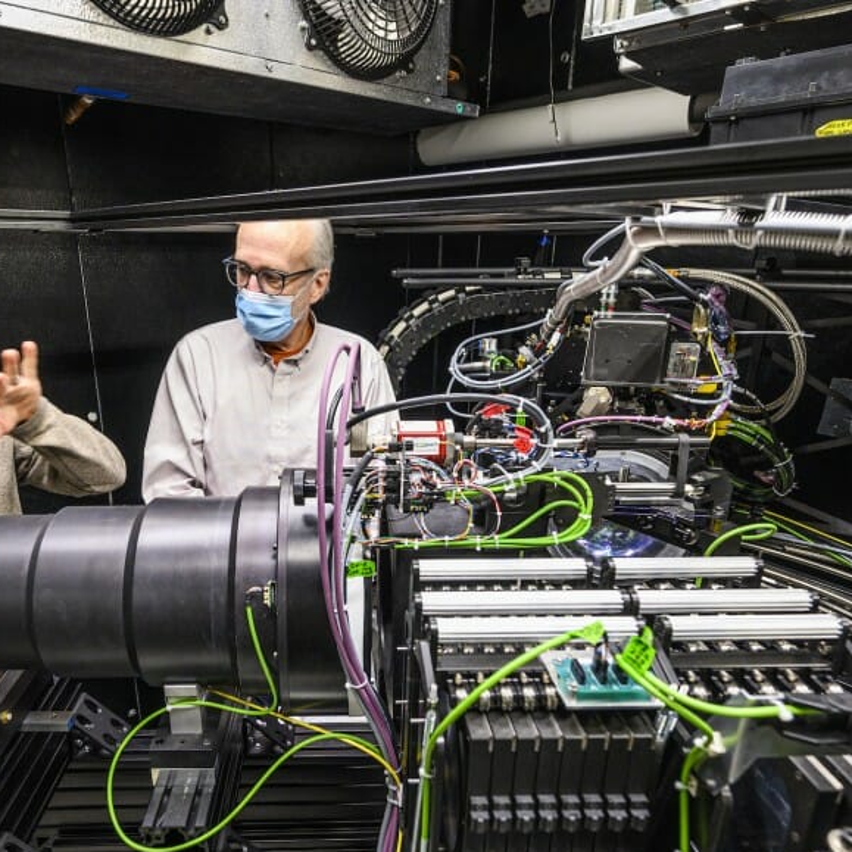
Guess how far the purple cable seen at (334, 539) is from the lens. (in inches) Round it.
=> It's about 26 in away.
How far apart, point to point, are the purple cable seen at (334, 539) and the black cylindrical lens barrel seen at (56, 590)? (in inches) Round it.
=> About 10 in, straight-line.
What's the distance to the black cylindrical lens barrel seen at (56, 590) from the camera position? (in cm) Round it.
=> Its depth is about 66 cm.
